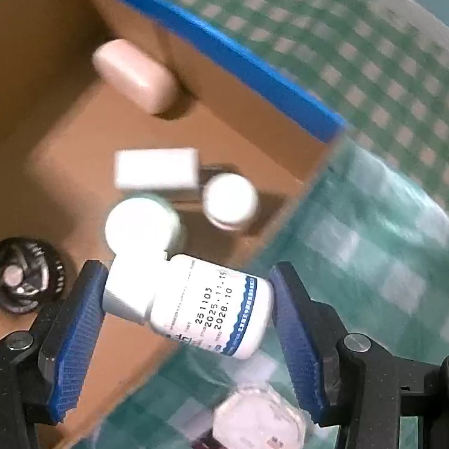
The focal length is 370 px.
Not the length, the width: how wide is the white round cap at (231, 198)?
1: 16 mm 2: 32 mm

2

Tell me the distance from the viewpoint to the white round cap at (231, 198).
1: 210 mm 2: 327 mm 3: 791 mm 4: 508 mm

1

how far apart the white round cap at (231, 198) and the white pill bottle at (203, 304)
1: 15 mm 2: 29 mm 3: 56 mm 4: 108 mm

4

